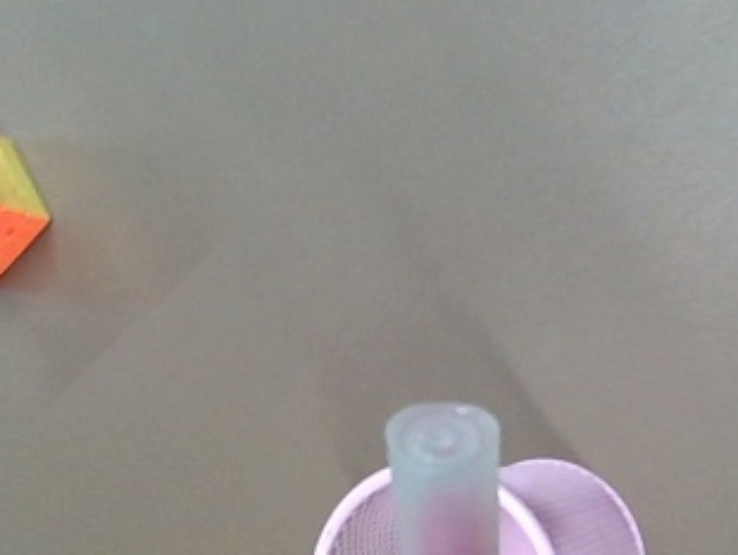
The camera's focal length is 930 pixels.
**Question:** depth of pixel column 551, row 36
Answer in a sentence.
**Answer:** In this image, the depth of pixel column 551, row 36 is roughly 38.1 centimetres.

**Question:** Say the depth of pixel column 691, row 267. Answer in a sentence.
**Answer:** Seen from the camera, pixel column 691, row 267 lies at a depth of 33.7 centimetres.

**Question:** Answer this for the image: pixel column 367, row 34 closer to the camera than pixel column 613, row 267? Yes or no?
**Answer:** No.

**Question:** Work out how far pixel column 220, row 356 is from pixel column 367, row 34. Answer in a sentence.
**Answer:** Pixel column 220, row 356 and pixel column 367, row 34 are 16.4 centimetres apart.

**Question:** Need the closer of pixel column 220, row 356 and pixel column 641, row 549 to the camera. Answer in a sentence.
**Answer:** Of pixel column 220, row 356 and pixel column 641, row 549, the shallower in depth is pixel column 641, row 549.

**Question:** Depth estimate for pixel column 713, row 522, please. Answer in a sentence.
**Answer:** The distance from the camera to pixel column 713, row 522 comes out to 31.9 centimetres.

